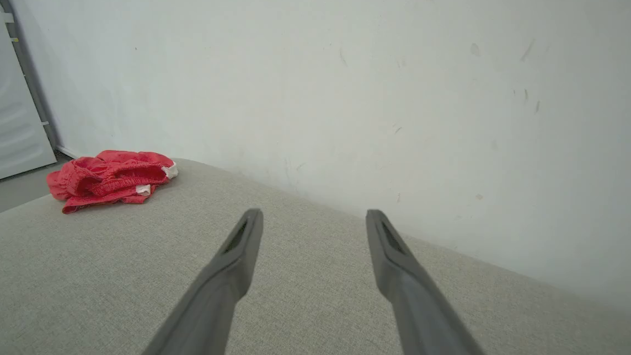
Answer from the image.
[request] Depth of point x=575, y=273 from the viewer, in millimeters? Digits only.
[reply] 410
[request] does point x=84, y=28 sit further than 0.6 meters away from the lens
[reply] yep
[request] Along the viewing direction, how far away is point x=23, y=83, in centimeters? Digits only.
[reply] 116.0
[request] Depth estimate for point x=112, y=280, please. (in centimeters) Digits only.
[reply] 27.4
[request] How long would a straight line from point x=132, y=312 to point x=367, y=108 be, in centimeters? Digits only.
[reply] 43.2
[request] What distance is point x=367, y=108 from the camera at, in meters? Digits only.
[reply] 0.484
